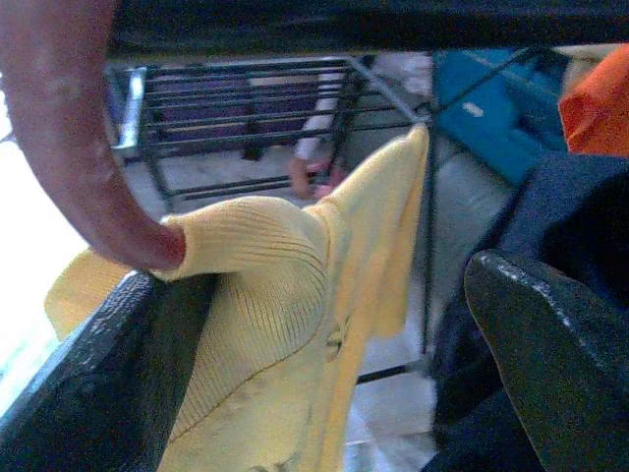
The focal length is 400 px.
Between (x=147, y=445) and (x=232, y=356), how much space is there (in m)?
0.029

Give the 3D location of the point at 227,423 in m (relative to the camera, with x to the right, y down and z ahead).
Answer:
(-0.023, 0.049, 0.103)

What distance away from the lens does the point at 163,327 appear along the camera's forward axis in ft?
0.222

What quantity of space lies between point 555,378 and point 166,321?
68 millimetres

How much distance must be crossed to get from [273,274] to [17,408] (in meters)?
0.047

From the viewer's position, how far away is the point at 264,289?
0.087 metres

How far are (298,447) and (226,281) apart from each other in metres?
0.068

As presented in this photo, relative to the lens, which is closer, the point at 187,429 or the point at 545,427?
the point at 545,427

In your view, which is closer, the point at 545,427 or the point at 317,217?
the point at 545,427

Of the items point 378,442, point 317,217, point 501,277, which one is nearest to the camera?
point 501,277

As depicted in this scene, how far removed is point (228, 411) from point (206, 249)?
5.1cm

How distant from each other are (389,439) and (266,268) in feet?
2.660

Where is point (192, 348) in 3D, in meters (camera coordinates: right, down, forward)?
(-0.025, 0.023, 0.080)

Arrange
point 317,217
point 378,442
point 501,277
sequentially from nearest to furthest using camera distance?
point 501,277 < point 317,217 < point 378,442

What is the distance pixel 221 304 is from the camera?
0.087 metres

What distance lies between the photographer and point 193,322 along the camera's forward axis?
7.8 centimetres

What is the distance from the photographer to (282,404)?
4.28 inches

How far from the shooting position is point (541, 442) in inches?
2.95

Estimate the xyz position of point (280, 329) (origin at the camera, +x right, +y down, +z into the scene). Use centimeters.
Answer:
(-0.9, 2.2, 9.3)

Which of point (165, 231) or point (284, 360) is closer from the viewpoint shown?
point (165, 231)

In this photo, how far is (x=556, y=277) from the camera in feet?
0.251

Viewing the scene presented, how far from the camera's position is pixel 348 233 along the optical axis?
0.143 metres

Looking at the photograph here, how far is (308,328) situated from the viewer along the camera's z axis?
99mm
